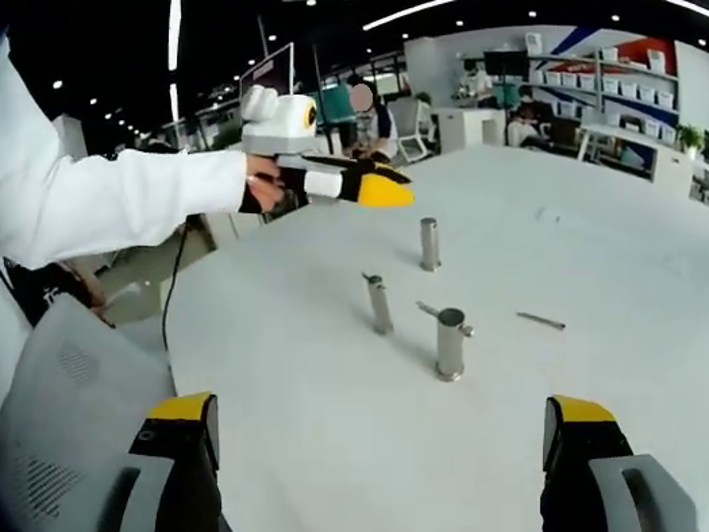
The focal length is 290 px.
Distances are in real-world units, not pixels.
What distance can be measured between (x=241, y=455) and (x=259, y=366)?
0.098 m

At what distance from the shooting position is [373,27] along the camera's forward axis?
4147 millimetres

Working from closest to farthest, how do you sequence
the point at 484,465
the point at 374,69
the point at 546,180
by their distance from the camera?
the point at 484,465, the point at 546,180, the point at 374,69

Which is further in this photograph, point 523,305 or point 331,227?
point 331,227

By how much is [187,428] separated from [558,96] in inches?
217.48

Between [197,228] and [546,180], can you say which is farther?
[197,228]

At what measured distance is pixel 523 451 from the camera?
141 millimetres

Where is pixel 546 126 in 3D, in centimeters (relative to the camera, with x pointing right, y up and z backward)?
(276.7, 208.2, -314.0)

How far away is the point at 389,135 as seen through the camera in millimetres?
2226

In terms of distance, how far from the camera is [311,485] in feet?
0.509

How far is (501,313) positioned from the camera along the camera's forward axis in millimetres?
259

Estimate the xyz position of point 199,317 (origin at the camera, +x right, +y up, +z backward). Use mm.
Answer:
(-219, -71, -356)

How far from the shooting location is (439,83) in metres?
4.538

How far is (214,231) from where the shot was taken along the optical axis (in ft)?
6.530

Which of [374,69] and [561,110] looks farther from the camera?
[374,69]

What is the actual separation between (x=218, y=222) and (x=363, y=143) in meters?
1.375

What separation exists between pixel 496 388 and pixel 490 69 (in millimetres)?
4185

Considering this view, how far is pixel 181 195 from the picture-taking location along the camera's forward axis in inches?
9.26

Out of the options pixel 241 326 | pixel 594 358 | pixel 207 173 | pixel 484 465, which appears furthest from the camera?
pixel 241 326

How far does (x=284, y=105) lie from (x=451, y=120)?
131.16 inches

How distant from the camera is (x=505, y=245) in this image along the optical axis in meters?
0.364

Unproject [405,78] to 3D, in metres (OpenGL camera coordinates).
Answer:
(0.992, 3.797, -4.853)

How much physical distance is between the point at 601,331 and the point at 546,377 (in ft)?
0.300
